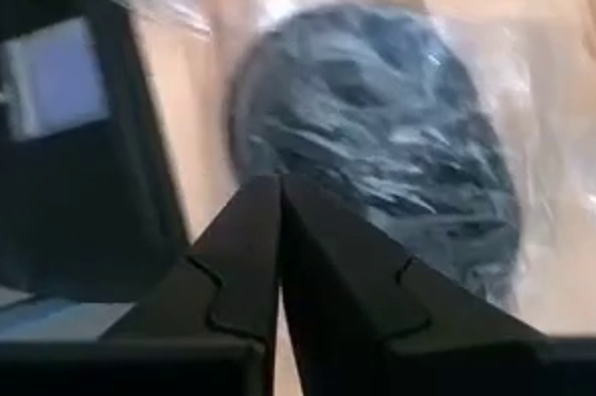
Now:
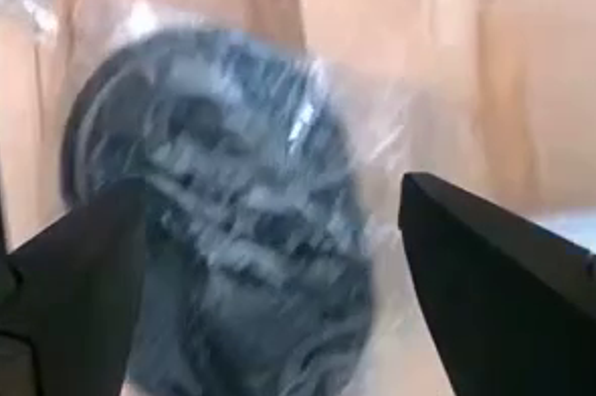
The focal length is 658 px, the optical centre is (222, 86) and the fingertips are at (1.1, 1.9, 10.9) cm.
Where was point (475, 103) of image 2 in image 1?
[587, 29]
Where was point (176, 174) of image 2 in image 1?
[325, 129]
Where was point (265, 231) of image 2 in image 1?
[411, 164]
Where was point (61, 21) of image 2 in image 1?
[210, 18]
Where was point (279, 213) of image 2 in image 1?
[422, 147]
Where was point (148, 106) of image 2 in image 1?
[294, 77]
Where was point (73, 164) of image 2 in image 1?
[235, 137]
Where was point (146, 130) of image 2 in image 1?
[294, 98]
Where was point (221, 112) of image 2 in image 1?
[359, 72]
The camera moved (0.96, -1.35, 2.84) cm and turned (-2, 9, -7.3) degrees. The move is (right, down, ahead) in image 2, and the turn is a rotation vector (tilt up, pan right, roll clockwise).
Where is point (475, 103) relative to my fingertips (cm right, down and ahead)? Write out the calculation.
In image 1: (587, 29)
Lens distortion: small
Corrected for the turn = (587, 29) rotated by (2, -9, 7.3) degrees = (468, 48)
Shift in y = 48 - 103 = -55 px
Pixels from centre = 48 - 86 = -38 px
Depth = (focal length * move down - pixels from centre * move ahead) / shift = (658 * (-1.35) - (-38) * 2.84) / (-55) = (-888.3 - (-107.92)) / (-55) = -780.38 / (-55) = 14.2 cm
Right of the camera = (x - centre x) * depth / focal length = (475 - 222) * 14.2 / 658 = 5.5 cm
Down from the camera = (y - centre y) * depth / focal length = (103 - 86) * 14.2 / 658 = 0.4 cm
From the fingertips = (right, down, depth) - fingertips = (5.5, 0.4, 14.2) - (1.1, 1.9, 10.9) = (4.4, -1.5, 3.3) cm
If I closed now, would that point be between the fingertips? no
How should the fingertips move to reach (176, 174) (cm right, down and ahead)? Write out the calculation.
In image 1: (325, 129)
Lens distortion: small
Corrected for the turn = (325, 129) rotated by (2, -9, 7.3) degrees = (216, 112)
Shift in y = 112 - 174 = -62 px
Pixels from centre = 112 - 86 = 26 px
Depth = (focal length * move down - pixels from centre * move ahead) / shift = (658 * (-1.35) - 26 * 2.84) / (-62) = (-888.3 - 73.84) / (-62) = -962.14 / (-62) = 15.5 cm
Right of the camera = (x - centre x) * depth / focal length = (176 - 222) * 15.5 / 658 = -1.1 cm
Down from the camera = (y - centre y) * depth / focal length = (174 - 86) * 15.5 / 658 = 2.1 cm
From the fingertips = (right, down, depth) - fingertips = (-1.1, 2.1, 15.5) - (1.1, 1.9, 10.9) = (-2.2, 0.2, 4.6) cm
If I closed now, would that point be between the fingertips? no
